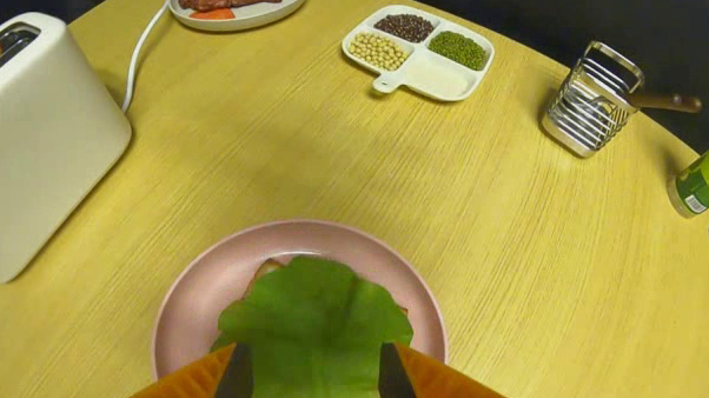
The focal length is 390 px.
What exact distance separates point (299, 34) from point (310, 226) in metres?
0.30

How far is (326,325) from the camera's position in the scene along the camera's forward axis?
0.22 m

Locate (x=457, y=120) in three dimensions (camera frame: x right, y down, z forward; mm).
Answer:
(105, -90, 373)

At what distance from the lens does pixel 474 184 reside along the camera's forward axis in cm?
33.5

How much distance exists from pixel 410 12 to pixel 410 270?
1.304ft

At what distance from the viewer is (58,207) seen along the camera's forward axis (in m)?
0.26

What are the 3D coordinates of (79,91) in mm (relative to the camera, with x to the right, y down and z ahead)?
(-203, -94, 225)

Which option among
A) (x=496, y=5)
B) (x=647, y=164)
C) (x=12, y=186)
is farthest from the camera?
(x=496, y=5)

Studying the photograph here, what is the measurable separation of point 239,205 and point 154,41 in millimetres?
308

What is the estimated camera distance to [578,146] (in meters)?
0.35

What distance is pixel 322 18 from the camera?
0.45 metres

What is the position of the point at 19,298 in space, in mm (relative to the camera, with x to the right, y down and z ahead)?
(-297, 103, 237)

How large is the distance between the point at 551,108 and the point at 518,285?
0.702 feet

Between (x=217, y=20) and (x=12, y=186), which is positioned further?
(x=217, y=20)

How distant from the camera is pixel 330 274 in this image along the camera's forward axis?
24.6 cm

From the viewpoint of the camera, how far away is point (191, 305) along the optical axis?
0.24m

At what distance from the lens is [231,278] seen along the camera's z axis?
0.853ft

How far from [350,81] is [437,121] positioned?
0.10m

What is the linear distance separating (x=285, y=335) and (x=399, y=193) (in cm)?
16.6

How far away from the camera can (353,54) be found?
0.40 meters

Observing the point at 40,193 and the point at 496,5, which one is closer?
the point at 40,193

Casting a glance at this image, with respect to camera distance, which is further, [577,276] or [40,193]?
[577,276]

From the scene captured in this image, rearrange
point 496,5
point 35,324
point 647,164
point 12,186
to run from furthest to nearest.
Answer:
point 496,5 → point 647,164 → point 35,324 → point 12,186
